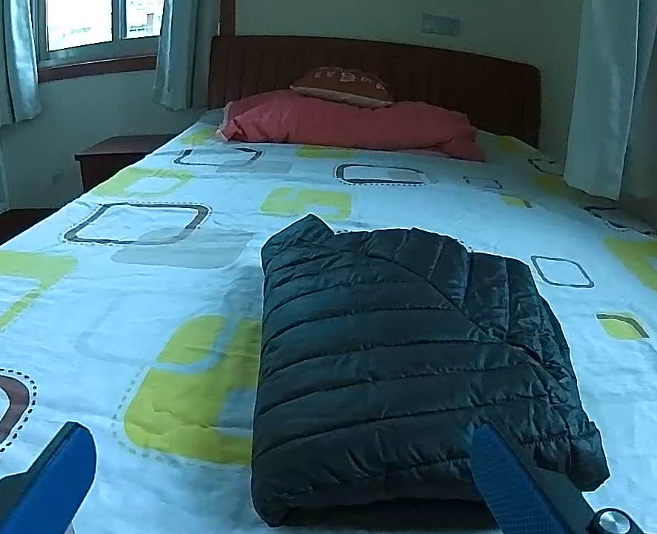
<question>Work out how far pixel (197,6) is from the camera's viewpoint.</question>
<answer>approximately 64.8in</answer>
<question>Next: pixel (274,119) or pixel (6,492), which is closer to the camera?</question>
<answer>pixel (6,492)</answer>
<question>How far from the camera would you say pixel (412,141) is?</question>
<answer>approximately 56.5in</answer>
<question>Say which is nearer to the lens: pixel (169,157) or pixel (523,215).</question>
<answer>pixel (523,215)</answer>
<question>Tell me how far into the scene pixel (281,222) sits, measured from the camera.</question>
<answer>approximately 29.9in</answer>
